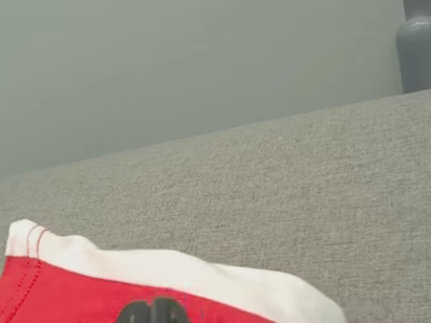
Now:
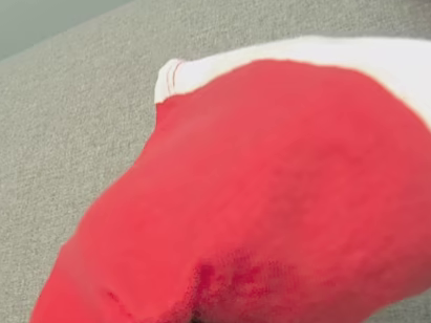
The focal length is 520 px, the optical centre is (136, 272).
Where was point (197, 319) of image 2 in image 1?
moved
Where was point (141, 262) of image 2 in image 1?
moved
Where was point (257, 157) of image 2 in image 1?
moved
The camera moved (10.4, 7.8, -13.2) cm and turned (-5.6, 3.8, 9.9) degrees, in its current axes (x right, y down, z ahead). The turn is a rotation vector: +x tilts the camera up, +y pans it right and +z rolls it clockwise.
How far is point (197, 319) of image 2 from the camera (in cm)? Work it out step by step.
Match in image 1: it moved, so can't triangulate
Depth: about 9.2 cm
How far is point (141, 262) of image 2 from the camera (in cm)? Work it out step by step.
Match in image 1: it moved, so can't triangulate
Depth: about 9.0 cm
